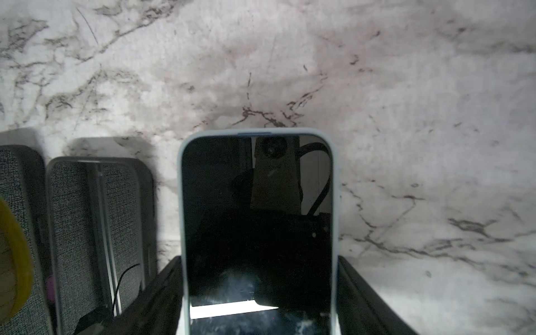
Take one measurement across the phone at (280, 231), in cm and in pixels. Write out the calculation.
Actual size ≈ 7.2 cm
Edge pixels: (181, 233), (337, 231)
Apparent size = sqrt((337 - 181)^2 + (233 - 231)^2) = 156 px
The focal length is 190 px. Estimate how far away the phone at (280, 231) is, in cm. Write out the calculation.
Depth = focal length * actual size / apparent size = 190 * 7.2 / 156 = 8.8 cm
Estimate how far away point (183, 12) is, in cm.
10.7
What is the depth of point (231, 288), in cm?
9.0
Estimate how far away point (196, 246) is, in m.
0.09
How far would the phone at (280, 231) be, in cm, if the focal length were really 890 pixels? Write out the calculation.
Depth = focal length * actual size / apparent size = 890 * 7.2 / 156 = 41.1 cm
